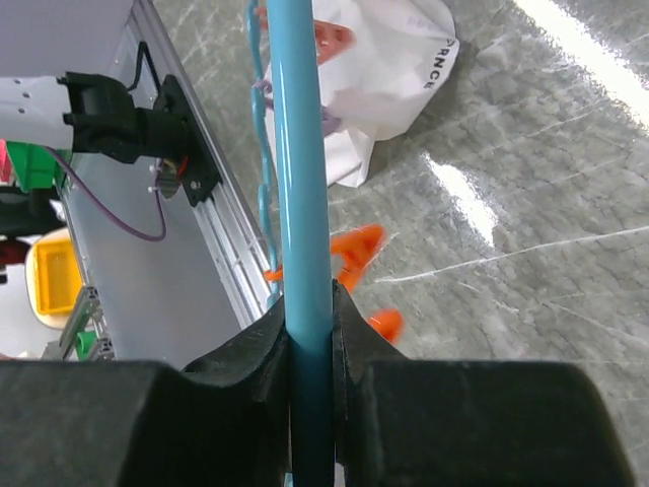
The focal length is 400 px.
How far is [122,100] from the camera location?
459mm

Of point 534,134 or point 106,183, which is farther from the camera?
point 106,183

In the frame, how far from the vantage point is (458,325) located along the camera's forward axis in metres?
0.301

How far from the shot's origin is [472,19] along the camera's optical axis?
0.286m

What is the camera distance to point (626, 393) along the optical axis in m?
0.233

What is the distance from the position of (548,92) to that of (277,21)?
218 millimetres

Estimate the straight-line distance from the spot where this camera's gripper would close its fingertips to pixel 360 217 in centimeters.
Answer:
21.7

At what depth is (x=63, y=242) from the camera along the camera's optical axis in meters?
1.314

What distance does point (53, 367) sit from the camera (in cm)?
3.4

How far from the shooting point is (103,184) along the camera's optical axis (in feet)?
2.571

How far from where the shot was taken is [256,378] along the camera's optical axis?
6.6 cm

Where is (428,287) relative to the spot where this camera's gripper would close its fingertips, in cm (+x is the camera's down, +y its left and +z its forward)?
(1.8, -8.2, 16.8)

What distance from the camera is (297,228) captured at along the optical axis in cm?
9.9

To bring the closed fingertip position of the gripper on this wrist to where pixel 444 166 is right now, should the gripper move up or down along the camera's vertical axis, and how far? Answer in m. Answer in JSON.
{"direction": "up", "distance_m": 0.075}

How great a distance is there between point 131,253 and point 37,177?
18.68 inches

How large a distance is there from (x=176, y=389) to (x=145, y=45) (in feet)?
2.377

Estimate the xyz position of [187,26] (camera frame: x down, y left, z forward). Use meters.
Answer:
(-0.299, 0.202, 0.551)

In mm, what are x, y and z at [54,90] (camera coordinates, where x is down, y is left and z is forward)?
(-159, 294, 417)

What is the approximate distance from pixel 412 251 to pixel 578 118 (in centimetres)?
14.6

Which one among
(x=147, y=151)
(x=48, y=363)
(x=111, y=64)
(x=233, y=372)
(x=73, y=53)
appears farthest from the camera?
(x=111, y=64)

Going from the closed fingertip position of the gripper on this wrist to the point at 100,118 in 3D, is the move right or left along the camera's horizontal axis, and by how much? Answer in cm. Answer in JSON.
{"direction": "left", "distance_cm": 24.9}

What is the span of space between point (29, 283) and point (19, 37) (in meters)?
0.920

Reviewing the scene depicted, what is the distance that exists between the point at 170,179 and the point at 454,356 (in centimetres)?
46.2

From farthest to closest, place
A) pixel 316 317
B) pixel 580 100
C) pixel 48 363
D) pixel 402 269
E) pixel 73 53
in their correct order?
pixel 73 53, pixel 402 269, pixel 580 100, pixel 316 317, pixel 48 363

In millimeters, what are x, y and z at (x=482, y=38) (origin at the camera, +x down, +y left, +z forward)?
(-145, -107, 282)

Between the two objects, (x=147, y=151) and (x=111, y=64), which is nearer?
(x=147, y=151)
